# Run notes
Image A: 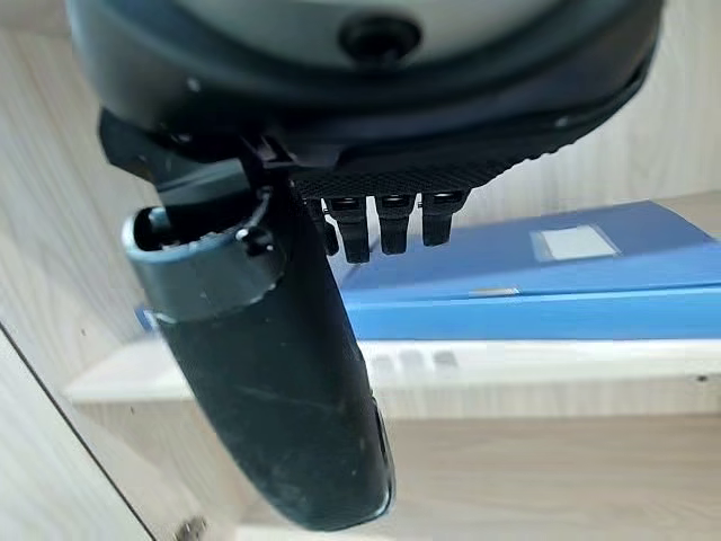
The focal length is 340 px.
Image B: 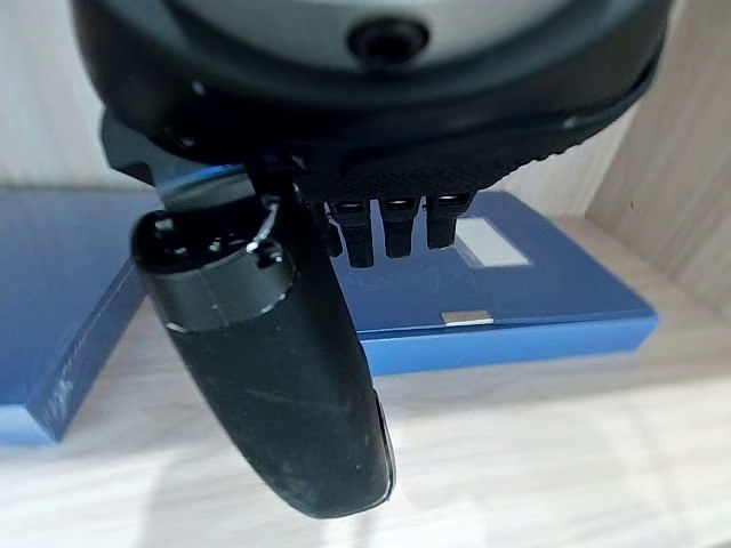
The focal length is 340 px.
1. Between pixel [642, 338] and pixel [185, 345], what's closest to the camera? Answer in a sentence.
The nearer one is pixel [185, 345].
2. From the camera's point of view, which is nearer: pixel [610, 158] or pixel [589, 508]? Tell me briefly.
Pixel [589, 508], by the look of it.
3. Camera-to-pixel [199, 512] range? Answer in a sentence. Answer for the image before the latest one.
It's roughly 452 millimeters from the lens.
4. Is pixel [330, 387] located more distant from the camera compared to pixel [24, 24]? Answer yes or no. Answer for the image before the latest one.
No.
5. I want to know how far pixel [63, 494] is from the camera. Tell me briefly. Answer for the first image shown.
Somewhere near 328 millimeters.
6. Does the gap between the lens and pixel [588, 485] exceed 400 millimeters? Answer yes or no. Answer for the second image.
No.
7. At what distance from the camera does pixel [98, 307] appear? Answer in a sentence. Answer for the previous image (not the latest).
It's roughly 383 millimeters from the lens.
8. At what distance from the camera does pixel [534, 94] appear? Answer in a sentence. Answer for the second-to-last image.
Its depth is about 48 millimeters.
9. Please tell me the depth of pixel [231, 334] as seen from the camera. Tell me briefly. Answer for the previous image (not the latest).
61 millimeters or so.
